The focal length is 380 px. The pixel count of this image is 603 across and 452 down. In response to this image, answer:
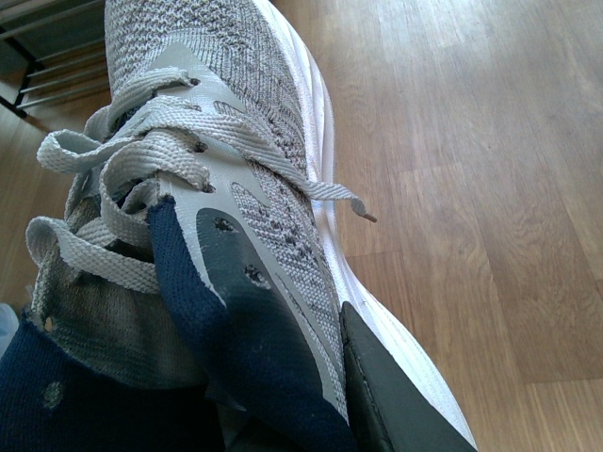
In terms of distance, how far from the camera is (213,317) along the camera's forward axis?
58 millimetres

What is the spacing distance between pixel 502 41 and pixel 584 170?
297 mm

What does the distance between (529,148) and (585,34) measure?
0.259 metres

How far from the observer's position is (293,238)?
85 mm

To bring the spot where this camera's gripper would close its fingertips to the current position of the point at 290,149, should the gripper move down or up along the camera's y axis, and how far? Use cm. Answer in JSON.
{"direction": "up", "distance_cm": 4.8}

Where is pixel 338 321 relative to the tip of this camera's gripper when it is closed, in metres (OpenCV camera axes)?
(0.000, -0.002, -0.017)

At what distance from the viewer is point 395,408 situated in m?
0.063

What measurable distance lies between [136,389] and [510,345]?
1.661ft

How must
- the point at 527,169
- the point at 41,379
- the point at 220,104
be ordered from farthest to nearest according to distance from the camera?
the point at 527,169
the point at 220,104
the point at 41,379

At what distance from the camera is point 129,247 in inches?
3.09

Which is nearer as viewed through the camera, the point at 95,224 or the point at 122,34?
the point at 95,224

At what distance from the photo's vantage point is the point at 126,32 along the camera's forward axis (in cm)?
13.1

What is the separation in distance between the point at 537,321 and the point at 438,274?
0.433 ft

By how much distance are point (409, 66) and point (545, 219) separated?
0.377m

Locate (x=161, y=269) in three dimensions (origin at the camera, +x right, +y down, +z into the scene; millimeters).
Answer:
(-24, 7, 63)

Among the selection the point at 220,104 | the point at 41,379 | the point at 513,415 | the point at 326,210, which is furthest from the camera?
the point at 513,415

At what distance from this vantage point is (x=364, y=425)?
2.56 inches

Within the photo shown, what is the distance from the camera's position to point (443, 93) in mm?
662

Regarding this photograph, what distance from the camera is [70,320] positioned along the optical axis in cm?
7.7

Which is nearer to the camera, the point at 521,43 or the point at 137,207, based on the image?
the point at 137,207

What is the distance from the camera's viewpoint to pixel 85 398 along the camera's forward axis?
0.075 metres

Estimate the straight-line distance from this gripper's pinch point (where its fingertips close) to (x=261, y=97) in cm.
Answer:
6.8

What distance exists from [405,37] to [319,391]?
822mm

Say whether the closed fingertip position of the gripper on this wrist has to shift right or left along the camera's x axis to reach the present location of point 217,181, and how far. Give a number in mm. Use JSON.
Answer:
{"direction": "left", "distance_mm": 25}

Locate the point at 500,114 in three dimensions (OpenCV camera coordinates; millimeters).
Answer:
(329, -192, 616)

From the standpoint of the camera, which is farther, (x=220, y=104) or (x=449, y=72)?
(x=449, y=72)

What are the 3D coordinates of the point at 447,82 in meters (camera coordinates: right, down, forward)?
(0.260, -0.266, 0.668)
